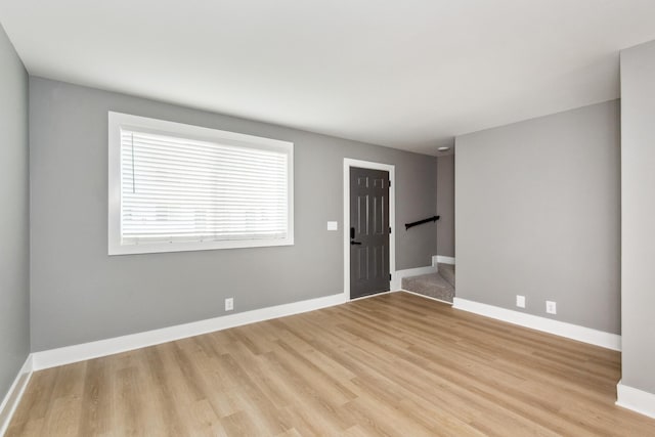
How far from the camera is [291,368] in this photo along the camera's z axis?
8.41 feet

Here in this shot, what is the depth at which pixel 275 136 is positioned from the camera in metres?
3.88

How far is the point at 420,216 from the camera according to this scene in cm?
554

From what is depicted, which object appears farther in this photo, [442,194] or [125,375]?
[442,194]

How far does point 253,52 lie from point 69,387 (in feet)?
9.36

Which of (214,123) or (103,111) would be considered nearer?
(103,111)

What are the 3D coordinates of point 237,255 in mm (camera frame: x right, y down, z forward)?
(-1061, 437, 3582)

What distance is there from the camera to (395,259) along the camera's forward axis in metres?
5.18

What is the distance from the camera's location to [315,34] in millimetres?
1948

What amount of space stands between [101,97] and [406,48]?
273cm

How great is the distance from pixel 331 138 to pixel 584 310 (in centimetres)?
361

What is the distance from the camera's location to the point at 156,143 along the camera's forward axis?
3.06 meters

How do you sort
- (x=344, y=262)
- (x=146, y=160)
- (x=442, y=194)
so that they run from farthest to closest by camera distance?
(x=442, y=194)
(x=344, y=262)
(x=146, y=160)

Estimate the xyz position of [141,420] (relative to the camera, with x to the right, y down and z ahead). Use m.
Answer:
(-1.18, 1.29, 1.93)

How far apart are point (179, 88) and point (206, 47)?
835mm

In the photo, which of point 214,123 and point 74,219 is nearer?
point 74,219

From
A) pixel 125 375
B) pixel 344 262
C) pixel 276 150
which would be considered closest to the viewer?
pixel 125 375

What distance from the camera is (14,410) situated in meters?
2.00

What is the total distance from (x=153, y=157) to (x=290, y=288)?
2.21 meters

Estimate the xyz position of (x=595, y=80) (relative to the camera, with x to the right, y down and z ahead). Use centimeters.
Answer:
(230, -119, 260)

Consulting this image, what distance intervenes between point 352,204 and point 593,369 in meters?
3.18

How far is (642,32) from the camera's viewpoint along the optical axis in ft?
6.35

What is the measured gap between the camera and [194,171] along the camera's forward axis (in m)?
3.28
